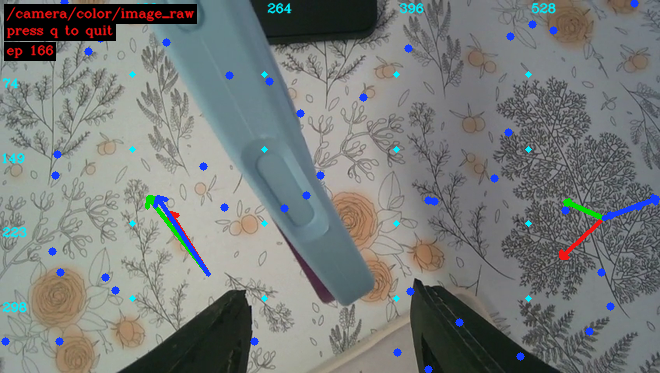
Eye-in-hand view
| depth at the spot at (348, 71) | 23.2 cm. |
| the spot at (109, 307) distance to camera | 22.3 cm. |
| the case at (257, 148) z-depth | 5.7 cm. |
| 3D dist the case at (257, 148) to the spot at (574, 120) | 24.2 cm. |
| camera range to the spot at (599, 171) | 21.6 cm. |
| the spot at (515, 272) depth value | 21.2 cm. |
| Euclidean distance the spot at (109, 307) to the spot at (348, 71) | 22.9 cm. |
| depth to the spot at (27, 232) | 23.1 cm. |
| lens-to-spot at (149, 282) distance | 22.3 cm. |
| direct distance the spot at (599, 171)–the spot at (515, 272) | 8.7 cm. |
